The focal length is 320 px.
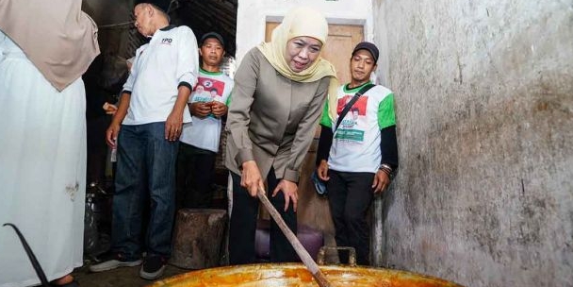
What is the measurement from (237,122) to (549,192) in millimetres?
1428

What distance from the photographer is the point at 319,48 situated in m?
1.96

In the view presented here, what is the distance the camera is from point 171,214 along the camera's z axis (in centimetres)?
249

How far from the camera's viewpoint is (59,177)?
6.40 feet

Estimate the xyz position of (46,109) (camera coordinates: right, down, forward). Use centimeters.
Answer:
(-142, -20, 193)

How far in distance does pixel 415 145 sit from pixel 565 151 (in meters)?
1.25

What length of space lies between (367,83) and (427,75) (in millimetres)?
715

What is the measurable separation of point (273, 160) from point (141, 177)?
1184 millimetres

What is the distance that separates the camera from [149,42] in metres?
2.79

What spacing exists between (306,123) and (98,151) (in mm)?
3657

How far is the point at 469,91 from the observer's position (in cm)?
163

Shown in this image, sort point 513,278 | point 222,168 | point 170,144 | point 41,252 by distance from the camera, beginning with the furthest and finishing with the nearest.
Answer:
point 222,168
point 170,144
point 41,252
point 513,278

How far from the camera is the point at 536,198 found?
1180 mm

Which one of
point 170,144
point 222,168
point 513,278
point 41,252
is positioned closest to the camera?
point 513,278

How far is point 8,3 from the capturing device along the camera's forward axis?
183cm

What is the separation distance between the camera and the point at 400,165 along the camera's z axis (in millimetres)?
2613

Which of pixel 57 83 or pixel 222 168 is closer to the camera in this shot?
pixel 57 83

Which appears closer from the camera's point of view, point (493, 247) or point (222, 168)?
point (493, 247)

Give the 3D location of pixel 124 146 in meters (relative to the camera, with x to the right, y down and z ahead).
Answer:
(-1.28, 0.03, 2.57)

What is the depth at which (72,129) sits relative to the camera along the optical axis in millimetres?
2027

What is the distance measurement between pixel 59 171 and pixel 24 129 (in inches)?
11.7

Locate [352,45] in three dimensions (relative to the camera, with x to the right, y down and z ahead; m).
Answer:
(0.74, -1.09, 3.61)

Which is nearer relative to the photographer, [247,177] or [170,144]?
[247,177]
